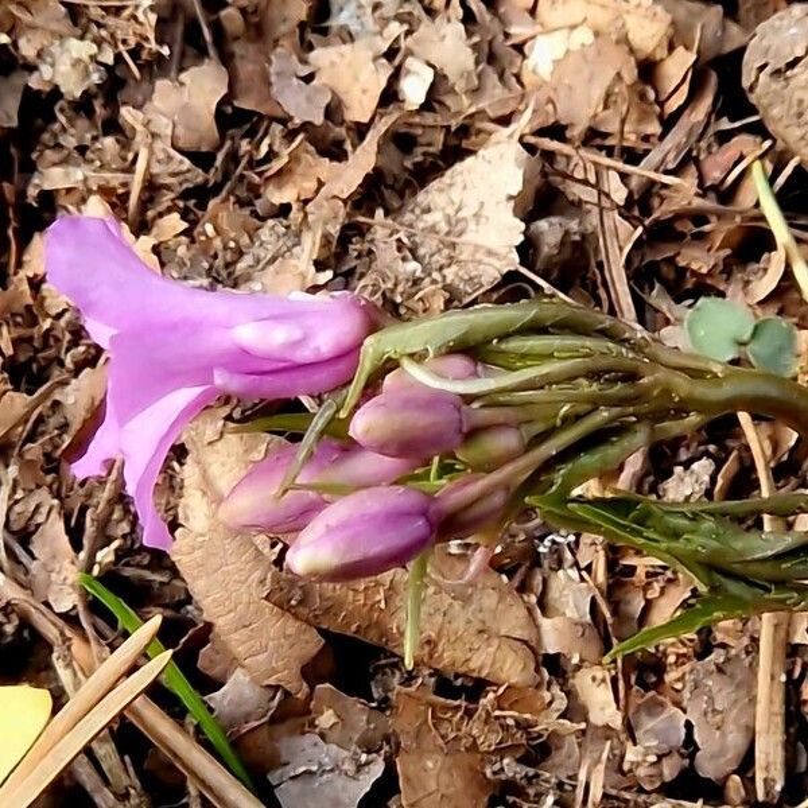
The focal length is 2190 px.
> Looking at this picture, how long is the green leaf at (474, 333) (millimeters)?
16
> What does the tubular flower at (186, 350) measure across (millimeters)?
15
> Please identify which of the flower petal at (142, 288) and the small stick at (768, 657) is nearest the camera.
flower petal
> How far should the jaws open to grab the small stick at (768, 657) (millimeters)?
2
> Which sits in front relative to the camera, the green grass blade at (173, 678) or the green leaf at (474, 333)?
green leaf
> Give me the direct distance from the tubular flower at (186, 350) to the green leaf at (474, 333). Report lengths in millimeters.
17
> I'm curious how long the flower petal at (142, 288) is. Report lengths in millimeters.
17
